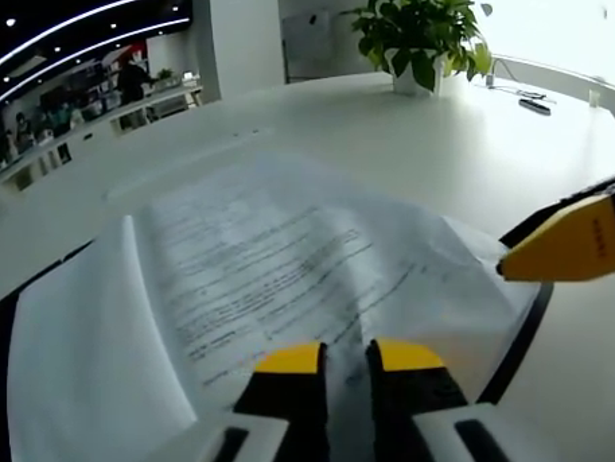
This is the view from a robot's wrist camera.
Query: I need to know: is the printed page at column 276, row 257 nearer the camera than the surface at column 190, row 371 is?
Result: no
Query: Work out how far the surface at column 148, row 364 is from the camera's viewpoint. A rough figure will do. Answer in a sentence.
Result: The distance between the lens and the surface at column 148, row 364 is 121 mm.
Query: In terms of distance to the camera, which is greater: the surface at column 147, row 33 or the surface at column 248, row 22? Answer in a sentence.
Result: When the surface at column 147, row 33 and the surface at column 248, row 22 are compared by camera distance, the farther is the surface at column 147, row 33.
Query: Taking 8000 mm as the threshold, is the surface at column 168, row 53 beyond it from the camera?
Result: no
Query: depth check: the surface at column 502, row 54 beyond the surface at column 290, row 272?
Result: yes
